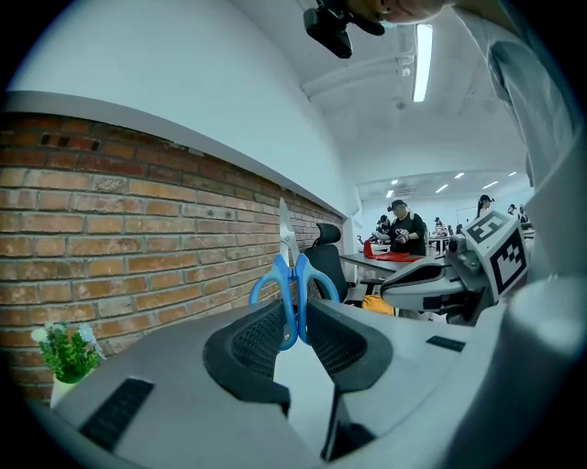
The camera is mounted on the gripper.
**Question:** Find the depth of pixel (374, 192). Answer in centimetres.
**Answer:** 513.2

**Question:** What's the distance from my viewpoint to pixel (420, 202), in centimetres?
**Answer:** 425.7

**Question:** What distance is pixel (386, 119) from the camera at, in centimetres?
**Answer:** 198.8

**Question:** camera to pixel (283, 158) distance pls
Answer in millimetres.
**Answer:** 767

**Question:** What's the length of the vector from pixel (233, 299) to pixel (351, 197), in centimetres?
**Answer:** 286.3

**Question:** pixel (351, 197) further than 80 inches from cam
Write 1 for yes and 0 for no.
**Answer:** 1

